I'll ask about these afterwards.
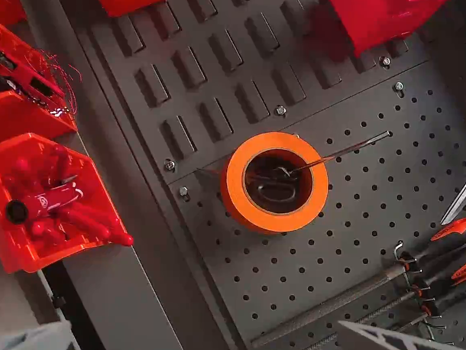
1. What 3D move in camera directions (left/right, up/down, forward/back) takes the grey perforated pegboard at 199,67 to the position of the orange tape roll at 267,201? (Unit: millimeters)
78 to the right, 168 down, 39 back
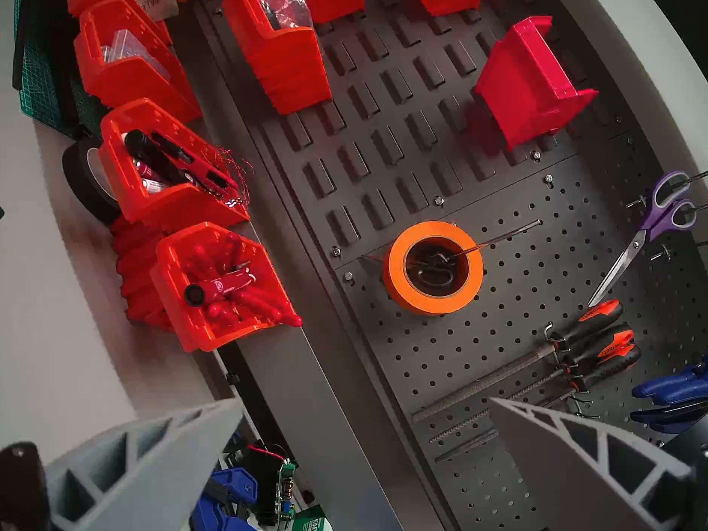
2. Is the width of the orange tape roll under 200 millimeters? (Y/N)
Y.
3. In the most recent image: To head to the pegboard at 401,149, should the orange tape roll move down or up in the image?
up
